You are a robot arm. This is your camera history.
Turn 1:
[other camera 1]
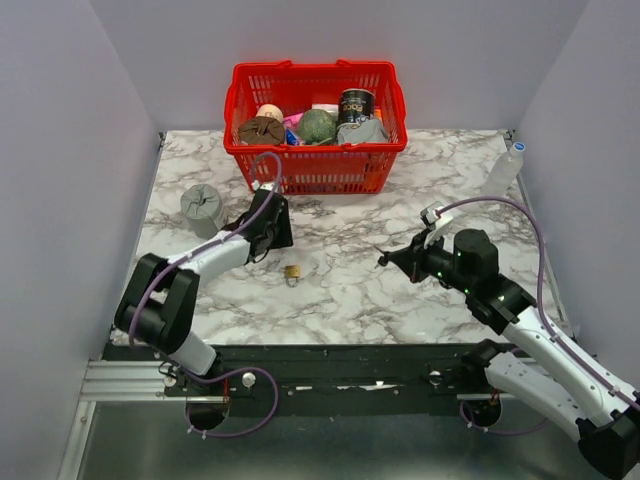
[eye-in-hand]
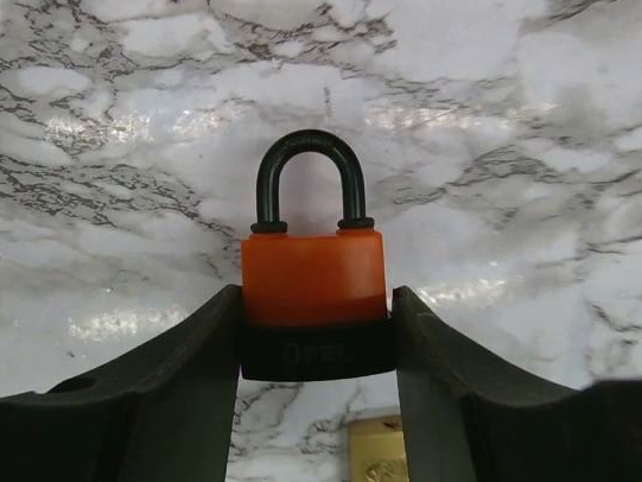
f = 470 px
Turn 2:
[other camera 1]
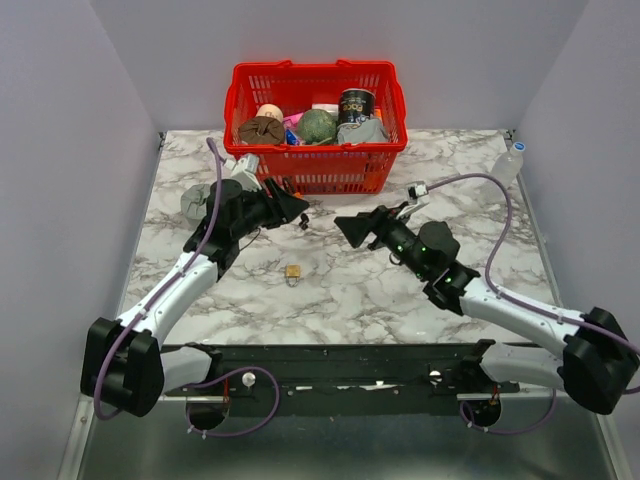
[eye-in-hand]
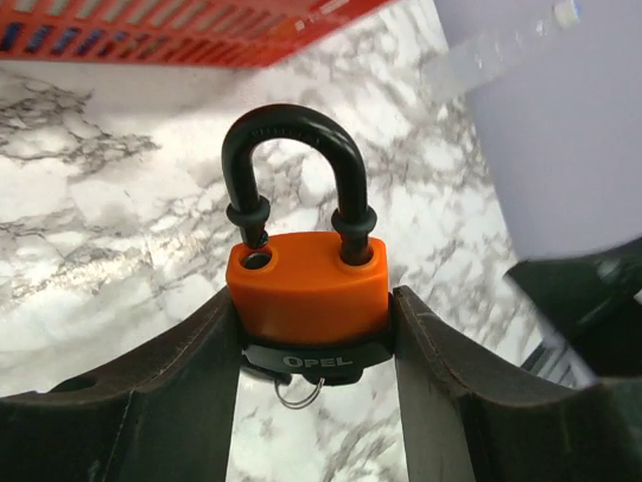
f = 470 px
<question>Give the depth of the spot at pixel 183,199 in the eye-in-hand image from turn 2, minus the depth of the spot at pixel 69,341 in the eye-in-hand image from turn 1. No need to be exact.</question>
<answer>19 centimeters.</answer>
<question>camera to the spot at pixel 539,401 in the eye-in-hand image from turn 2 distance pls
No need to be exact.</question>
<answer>About 6 centimeters.</answer>
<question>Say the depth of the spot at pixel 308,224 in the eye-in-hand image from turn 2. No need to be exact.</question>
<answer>About 45 centimeters.</answer>
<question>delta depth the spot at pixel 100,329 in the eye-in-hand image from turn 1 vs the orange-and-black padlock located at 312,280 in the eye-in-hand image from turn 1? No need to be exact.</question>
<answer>About 4 centimeters.</answer>
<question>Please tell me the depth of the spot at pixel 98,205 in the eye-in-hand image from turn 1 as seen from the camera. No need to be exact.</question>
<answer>About 16 centimeters.</answer>
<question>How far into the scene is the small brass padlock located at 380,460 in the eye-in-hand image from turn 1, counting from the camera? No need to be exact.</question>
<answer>About 18 centimeters.</answer>
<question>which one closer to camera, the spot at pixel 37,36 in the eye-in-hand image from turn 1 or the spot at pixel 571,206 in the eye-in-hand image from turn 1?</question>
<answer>The spot at pixel 37,36 in the eye-in-hand image from turn 1.</answer>
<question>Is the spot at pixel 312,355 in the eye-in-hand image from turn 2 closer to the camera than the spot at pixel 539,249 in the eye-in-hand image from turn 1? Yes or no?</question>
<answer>Yes.</answer>
